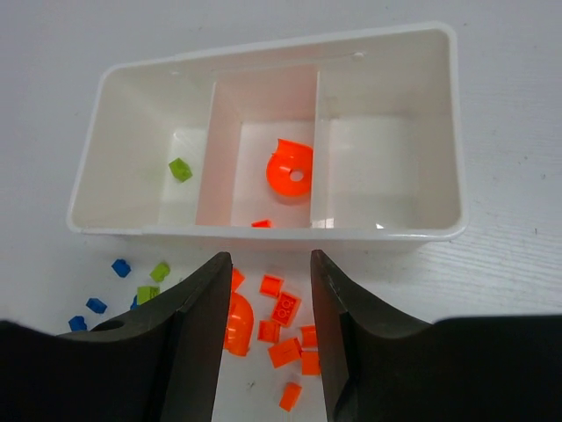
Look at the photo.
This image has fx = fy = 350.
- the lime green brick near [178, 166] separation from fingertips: 217 millimetres
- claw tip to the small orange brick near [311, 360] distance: 143 millimetres
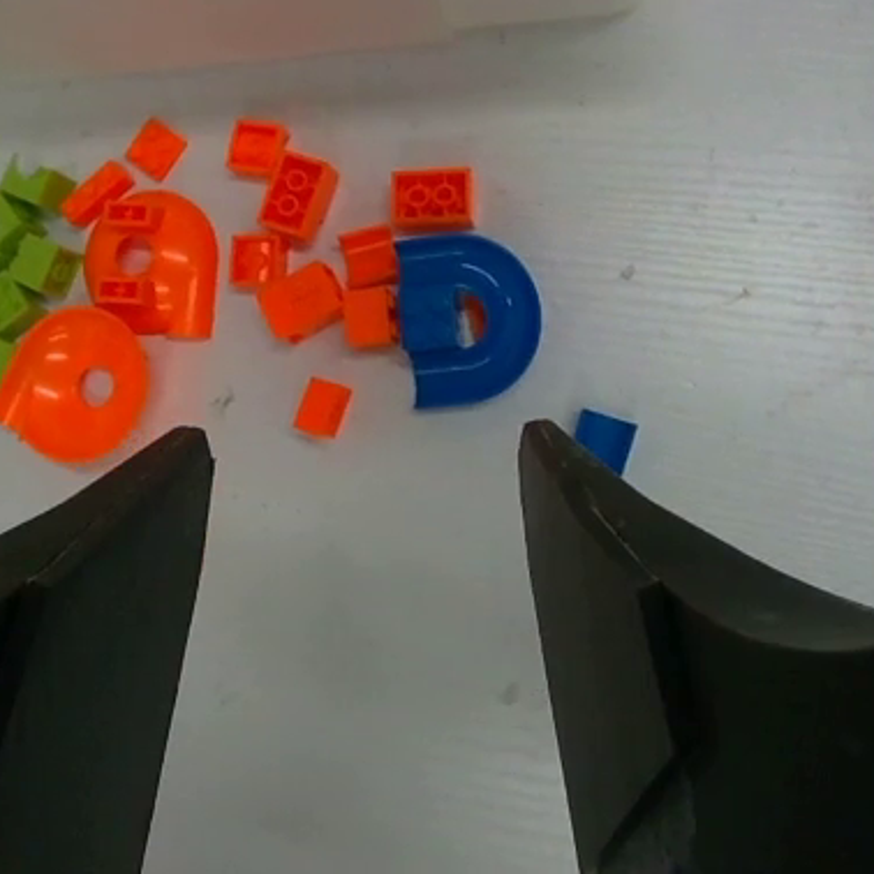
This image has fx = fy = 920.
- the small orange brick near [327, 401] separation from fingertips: 115 millimetres
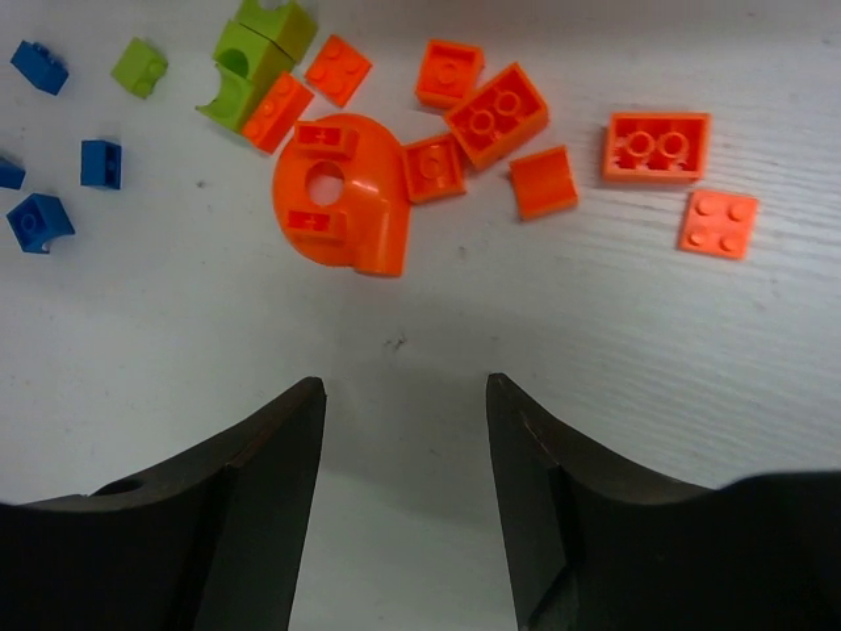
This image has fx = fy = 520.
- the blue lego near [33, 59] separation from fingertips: 176 millimetres
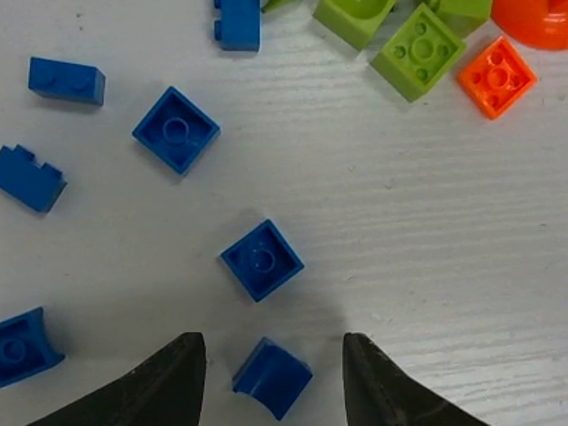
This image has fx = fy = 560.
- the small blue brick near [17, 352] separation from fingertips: 68 millimetres
